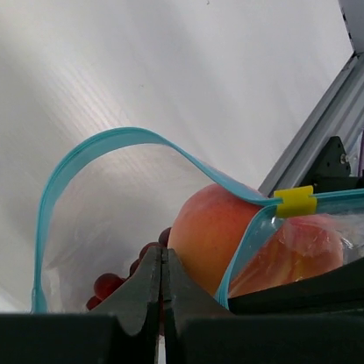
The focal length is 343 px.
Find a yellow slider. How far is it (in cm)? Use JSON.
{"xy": [292, 202], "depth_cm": 12.8}
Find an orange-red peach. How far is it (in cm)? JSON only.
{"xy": [207, 232], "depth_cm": 13.8}
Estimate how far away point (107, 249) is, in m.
0.28
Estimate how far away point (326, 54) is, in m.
0.46
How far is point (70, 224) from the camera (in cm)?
25.9
